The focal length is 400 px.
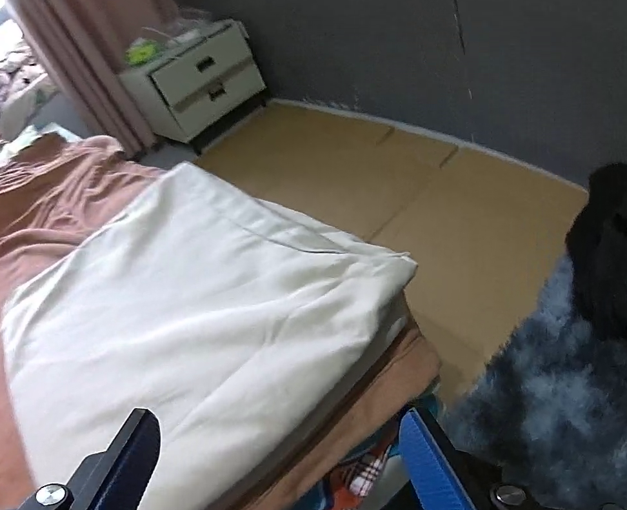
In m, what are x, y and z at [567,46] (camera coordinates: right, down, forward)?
(0.581, -0.495, 0.683)

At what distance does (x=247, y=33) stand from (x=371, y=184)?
3.021 feet

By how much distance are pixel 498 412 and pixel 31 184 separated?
1109mm

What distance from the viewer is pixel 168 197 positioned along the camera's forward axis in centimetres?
44.3

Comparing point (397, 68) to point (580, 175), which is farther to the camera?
point (397, 68)

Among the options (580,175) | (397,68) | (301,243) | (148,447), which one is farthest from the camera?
(397,68)

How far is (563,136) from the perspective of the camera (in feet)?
2.832

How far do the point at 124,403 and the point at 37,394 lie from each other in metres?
0.120

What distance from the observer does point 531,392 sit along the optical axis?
620 millimetres

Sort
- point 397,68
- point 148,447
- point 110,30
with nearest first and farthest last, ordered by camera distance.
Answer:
point 148,447 < point 397,68 < point 110,30

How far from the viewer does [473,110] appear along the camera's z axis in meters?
1.048

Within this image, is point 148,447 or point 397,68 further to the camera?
point 397,68

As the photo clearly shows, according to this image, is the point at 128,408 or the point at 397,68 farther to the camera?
the point at 397,68

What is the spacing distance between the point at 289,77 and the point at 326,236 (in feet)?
4.629

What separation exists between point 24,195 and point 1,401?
583mm

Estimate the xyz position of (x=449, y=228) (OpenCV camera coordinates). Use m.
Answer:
(0.334, -0.072, 0.946)

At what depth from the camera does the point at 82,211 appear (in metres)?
0.616

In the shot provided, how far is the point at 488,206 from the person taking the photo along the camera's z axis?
95.4 cm

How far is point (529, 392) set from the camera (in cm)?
62.1

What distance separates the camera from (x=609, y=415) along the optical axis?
1.759 ft

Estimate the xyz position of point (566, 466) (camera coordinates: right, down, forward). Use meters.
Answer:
(0.449, 0.338, 0.513)

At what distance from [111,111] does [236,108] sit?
1.893 feet

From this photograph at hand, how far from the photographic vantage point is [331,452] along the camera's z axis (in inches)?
11.42
